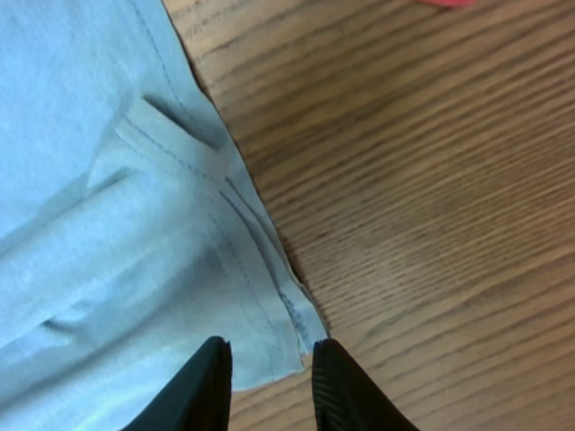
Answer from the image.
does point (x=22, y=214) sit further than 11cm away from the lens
Yes.
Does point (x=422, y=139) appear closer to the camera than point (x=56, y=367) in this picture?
Yes.
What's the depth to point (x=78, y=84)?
14.0cm.
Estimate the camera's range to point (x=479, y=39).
14.3cm.
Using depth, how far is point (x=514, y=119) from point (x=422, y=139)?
3.4cm.
